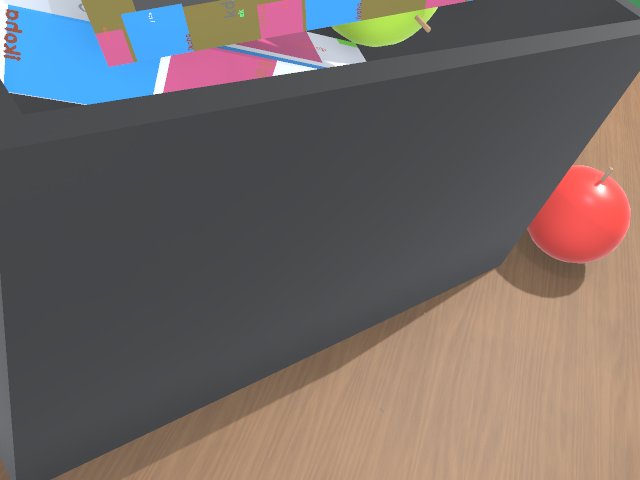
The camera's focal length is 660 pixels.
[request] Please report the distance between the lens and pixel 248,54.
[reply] about 29.2cm
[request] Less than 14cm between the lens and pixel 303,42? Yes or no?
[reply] no
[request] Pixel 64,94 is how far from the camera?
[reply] about 28.2cm
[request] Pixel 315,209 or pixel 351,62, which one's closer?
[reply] pixel 315,209
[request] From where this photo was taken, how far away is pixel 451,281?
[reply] about 38.7cm
